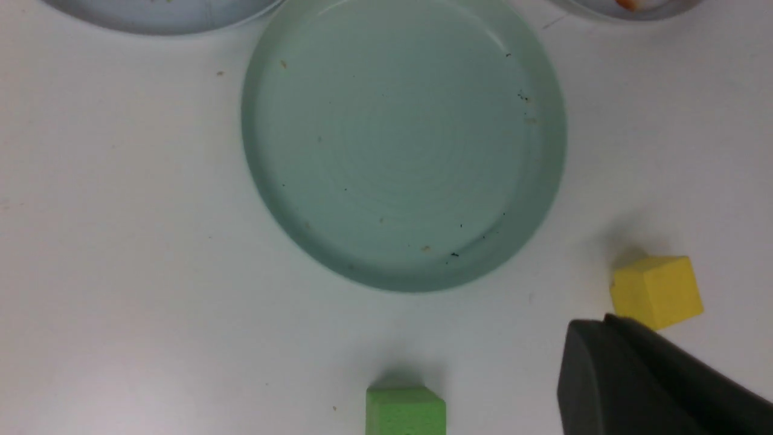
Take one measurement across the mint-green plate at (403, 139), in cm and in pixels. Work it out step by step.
Real size: about 19.1 cm
Edges: (244, 146), (565, 146)
Apparent size = 565 - 244 = 321 px
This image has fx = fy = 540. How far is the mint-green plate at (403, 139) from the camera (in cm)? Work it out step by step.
Distance from the camera = focal length * real size / apparent size = 540 * 19.1 / 321 = 32.1 cm
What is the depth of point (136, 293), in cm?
27.9
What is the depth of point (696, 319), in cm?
36.0
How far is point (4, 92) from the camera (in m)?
0.276
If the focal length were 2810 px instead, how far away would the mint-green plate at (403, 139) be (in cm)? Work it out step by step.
Distance from the camera = focal length * real size / apparent size = 2810 * 19.1 / 321 = 167.2 cm
